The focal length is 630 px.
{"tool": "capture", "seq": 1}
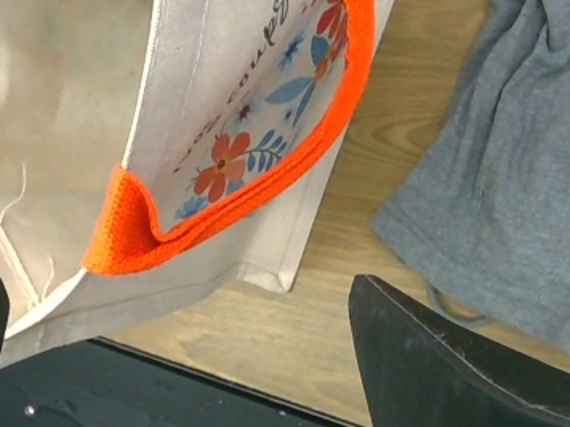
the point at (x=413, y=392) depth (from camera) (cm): 10.9
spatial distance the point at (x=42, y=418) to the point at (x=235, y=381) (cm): 20.0
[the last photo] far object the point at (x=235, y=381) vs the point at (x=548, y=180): point at (x=235, y=381)
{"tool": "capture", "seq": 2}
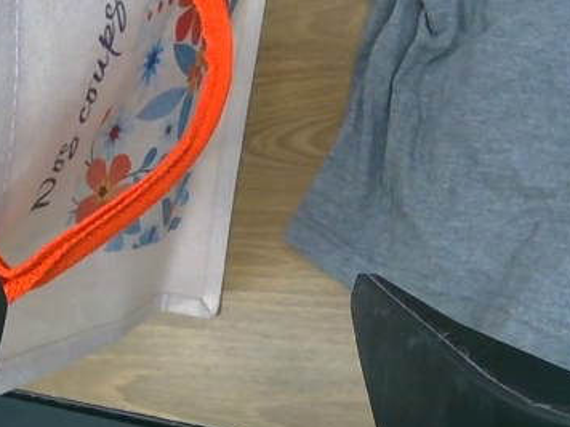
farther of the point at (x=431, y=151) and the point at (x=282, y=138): point at (x=282, y=138)
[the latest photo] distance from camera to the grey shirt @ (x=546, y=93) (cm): 30.3
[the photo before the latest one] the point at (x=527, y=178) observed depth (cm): 34.7
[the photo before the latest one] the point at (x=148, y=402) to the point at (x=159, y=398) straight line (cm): 1.1
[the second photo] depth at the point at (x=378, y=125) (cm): 34.7
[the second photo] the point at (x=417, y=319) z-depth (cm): 11.5
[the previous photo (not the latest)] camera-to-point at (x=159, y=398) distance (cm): 48.2
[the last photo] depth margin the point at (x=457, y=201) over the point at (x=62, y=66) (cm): 12.2
